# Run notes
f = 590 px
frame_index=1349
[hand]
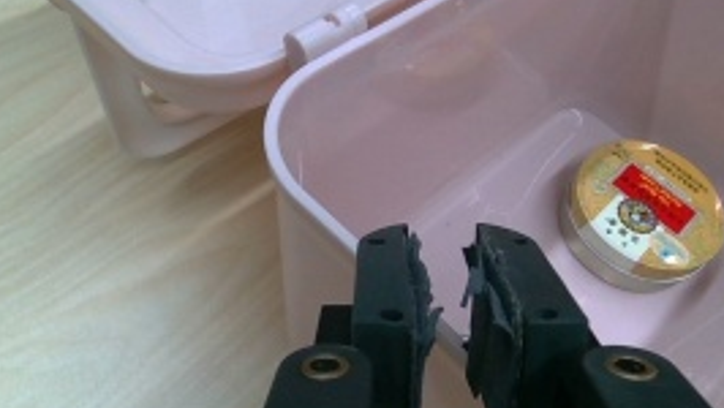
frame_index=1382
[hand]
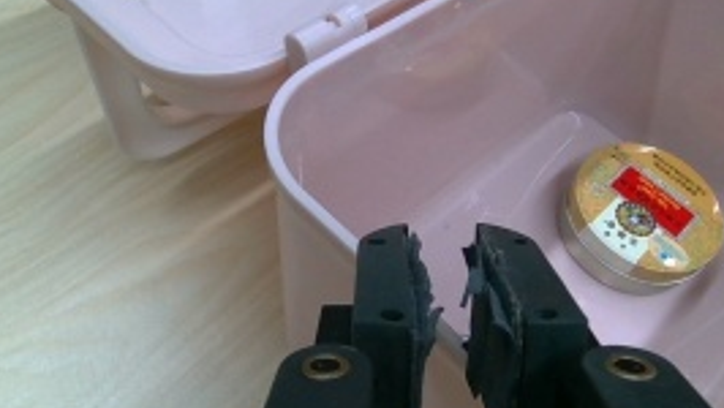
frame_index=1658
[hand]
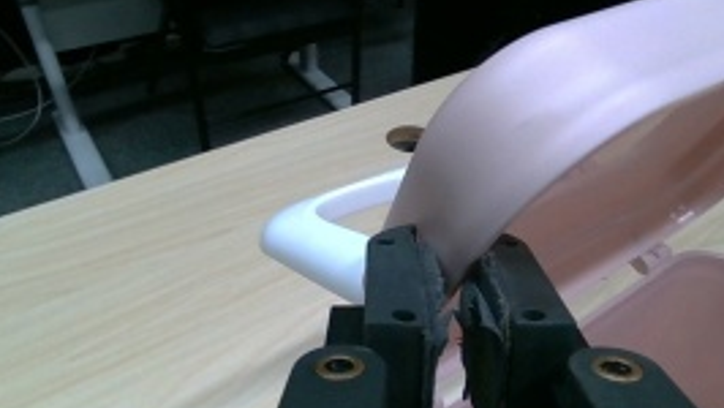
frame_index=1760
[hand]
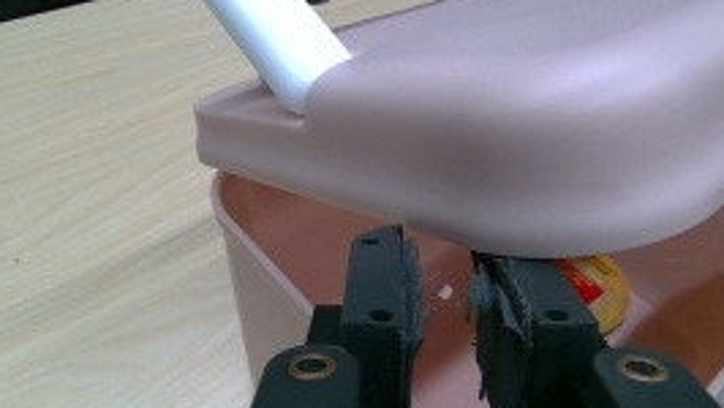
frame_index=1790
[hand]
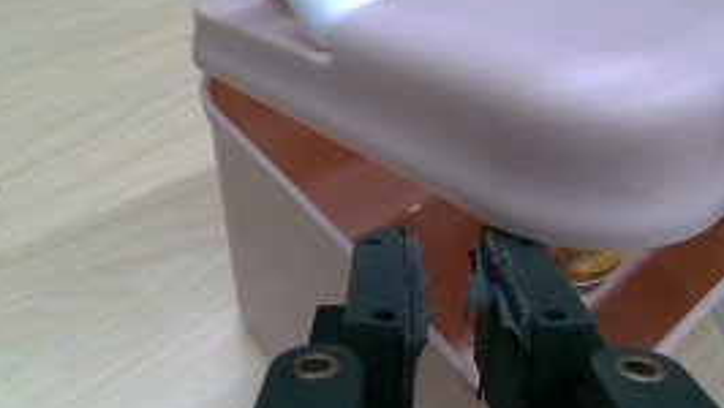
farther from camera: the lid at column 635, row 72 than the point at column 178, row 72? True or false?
False
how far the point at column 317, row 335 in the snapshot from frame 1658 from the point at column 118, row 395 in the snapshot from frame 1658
Approximately 12.8 cm.
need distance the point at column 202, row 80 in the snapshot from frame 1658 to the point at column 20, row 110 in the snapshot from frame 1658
They're about 54.6 cm apart.
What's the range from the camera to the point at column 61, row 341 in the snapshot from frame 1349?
Estimated at 22.5 cm.
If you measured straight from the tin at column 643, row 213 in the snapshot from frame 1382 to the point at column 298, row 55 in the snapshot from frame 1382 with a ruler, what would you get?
That's roughly 18.2 cm.
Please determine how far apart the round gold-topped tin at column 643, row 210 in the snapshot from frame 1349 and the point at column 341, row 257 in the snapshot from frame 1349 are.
Straight line: 19.6 cm.
